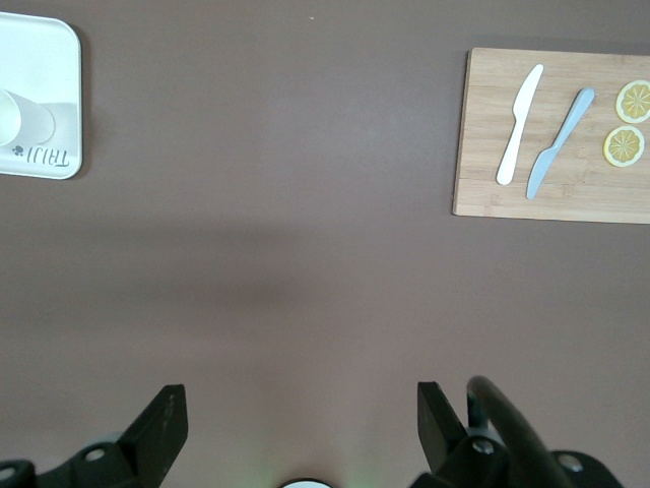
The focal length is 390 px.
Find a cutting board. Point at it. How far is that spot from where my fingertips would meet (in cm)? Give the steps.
Where the fingertips would meet: pixel (301, 388), depth ≈ 16.4 cm
Cutting board: pixel (555, 132), depth ≈ 57.2 cm
Forward = object depth - fingertip depth = 57.2 - 16.4 = 40.8 cm
Right of the fingertips ≈ 34.5 cm
Down from the fingertips ≈ -22.6 cm
Distance = √(forward² + right² + down²) = √(40.8² + 34.5² + (-22.6)²) = 58.0 cm
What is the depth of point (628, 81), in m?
0.562
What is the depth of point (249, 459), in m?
0.678
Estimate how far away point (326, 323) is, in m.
0.635
